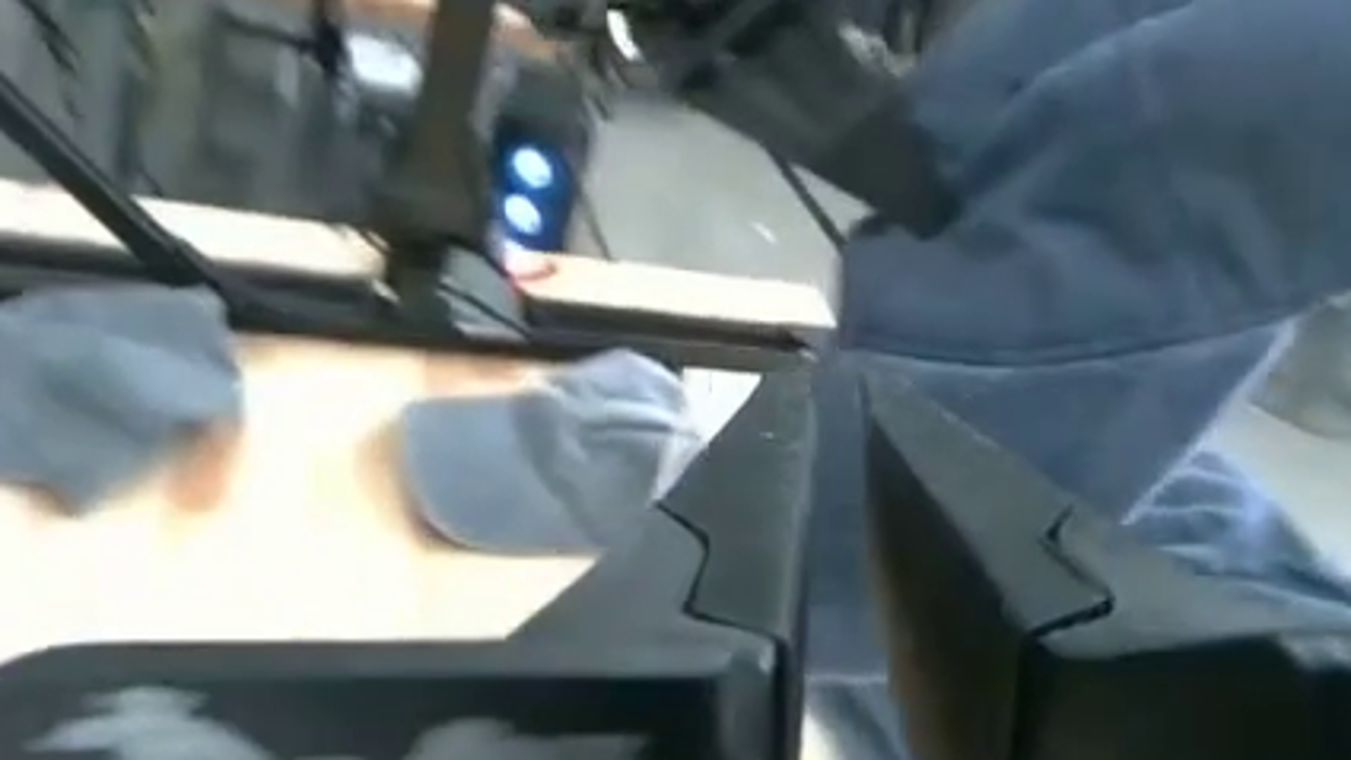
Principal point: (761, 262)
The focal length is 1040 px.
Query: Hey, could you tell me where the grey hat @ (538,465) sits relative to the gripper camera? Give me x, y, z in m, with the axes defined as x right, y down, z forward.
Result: [-0.138, 0.135, 0.660]
